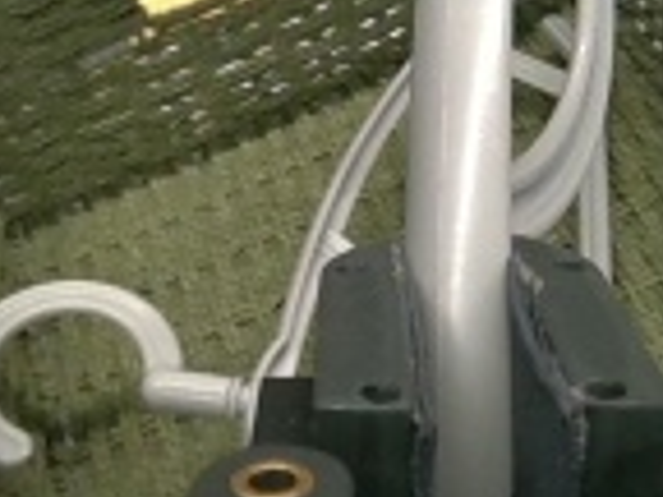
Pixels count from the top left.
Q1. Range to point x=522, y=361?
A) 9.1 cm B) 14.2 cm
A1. A)

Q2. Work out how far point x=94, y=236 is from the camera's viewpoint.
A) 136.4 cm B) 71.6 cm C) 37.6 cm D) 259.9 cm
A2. C)

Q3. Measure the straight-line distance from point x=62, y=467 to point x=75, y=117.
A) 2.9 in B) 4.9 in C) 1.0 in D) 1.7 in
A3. B)

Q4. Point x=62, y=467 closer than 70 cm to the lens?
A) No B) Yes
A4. B)

